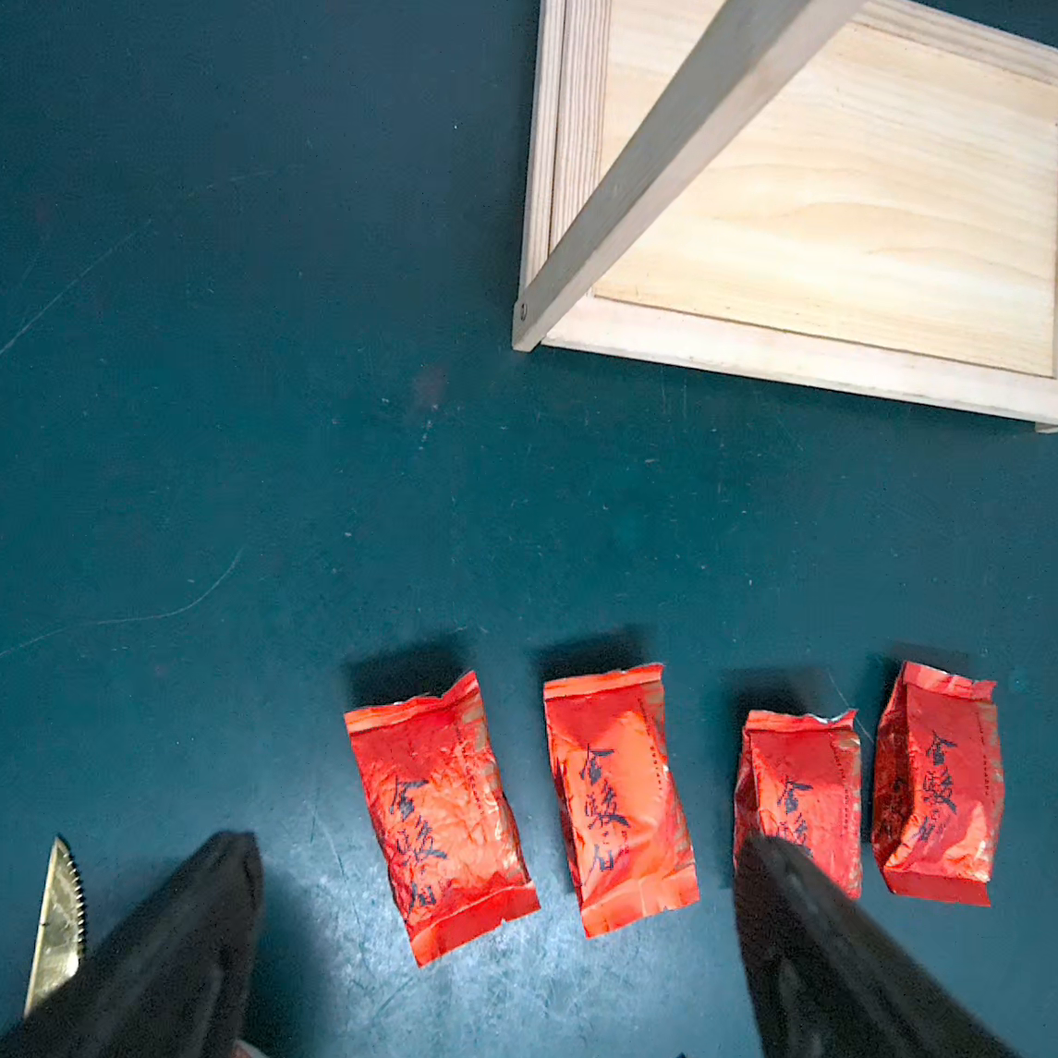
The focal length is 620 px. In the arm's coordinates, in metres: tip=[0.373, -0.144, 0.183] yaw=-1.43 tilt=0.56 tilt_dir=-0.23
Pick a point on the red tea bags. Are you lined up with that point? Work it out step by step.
Red tea bags: at (621, 801)
Where the gripper would land: (409, 671)
Offset right in the image ~ 0.087 m
Offset up in the image ~ -0.052 m
Image right, in the arm's axes = (cos(yaw), sin(yaw)) = (cos(-1.43), sin(-1.43)) = (0.140, -0.990)
Image up, in the arm's axes = (-sin(yaw), cos(yaw)) = (0.990, 0.140)
Move = offset right * image right + offset up * image up = 0.087 * (0.140, -0.990) + (-0.052) * (0.990, 0.140) = (-0.039, -0.093) m
New position = tip + move = (0.373, -0.144) + (-0.039, -0.093) = (0.334, -0.237) m
Length of the move = sqrt((-0.039)**2 + (-0.093)**2) = 0.101 m
Lined up (within 0.02 m)? 0.101 >= 0.02, so no
